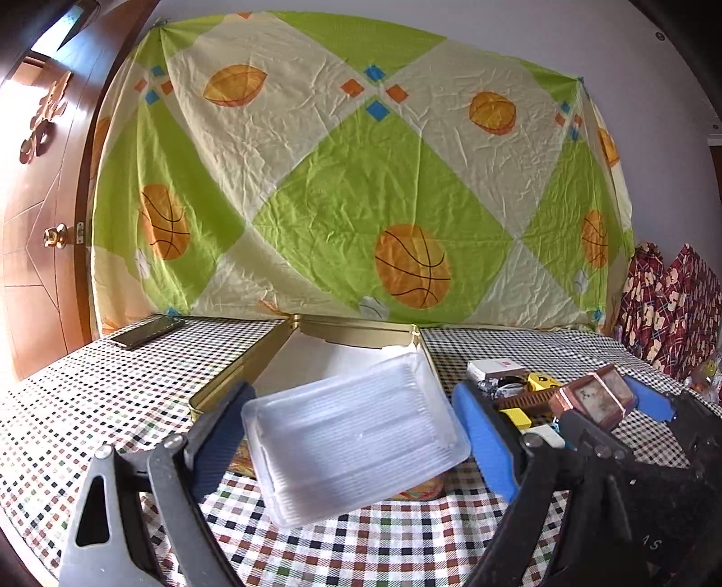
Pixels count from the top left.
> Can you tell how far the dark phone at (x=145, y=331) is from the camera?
0.401 m.
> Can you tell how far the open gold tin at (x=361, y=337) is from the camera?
0.432 m.
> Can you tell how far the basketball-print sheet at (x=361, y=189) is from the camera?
0.466 m.
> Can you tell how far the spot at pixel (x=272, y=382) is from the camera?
0.296 m.
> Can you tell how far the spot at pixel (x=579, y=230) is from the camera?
0.507 m.
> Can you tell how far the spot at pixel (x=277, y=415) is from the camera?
0.093 m.
